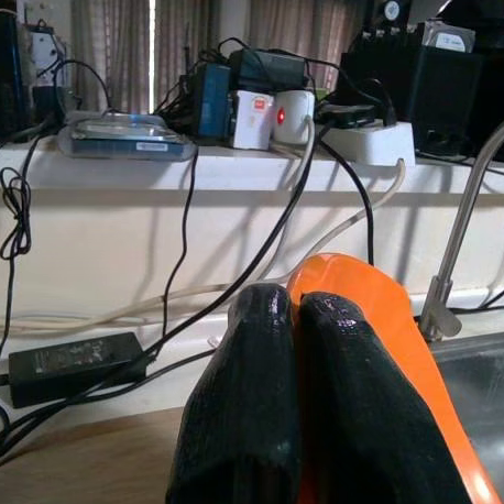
Centring the black power brick @ (58, 371) horizontally in the photo means moving it to the right.
the way the faucet @ (438, 321) has to move sideways to be horizontally centred in the shot: left.
